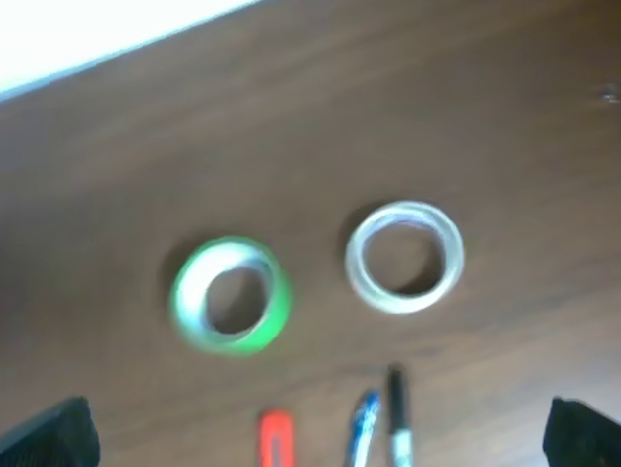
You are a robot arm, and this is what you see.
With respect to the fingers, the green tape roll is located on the left.
